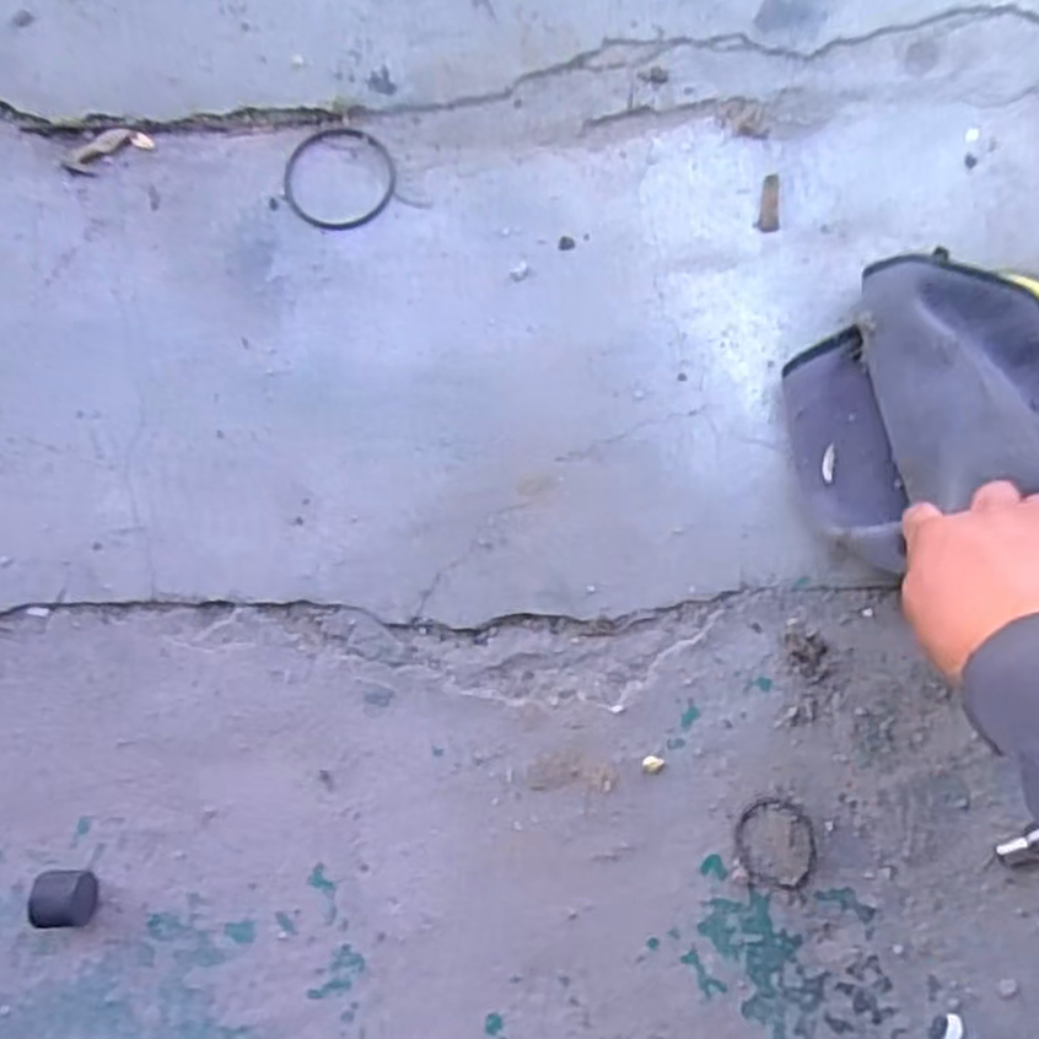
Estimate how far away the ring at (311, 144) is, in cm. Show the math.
Edge pixels: (283, 178), (397, 178)
Real size ≈ 8.1 cm
Size in the image = 397 − 283 = 114 px
Focal length ≈ 880 px
Distance from the camera = focal length × real size / size in the image = 880 × 8.1 / 114 = 62.5 cm
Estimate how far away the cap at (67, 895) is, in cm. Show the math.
Edge pixels: (28, 899), (97, 899)
Real size ≈ 4.5 cm
Size in the image = 97 − 28 = 69 px
Distance from the camera = focal length × real size / size in the image = 880 × 4.5 / 69 = 57.4 cm
